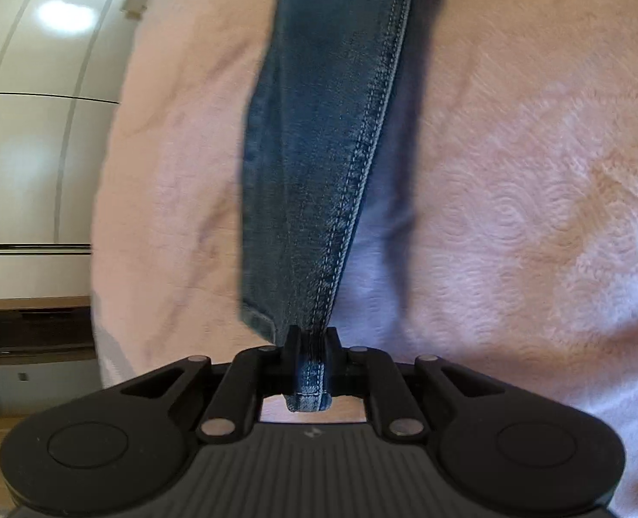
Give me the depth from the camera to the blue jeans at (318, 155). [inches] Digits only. 6.2
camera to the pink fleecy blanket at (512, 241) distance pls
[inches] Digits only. 4.4
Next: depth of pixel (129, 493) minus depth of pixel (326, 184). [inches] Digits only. -4.6
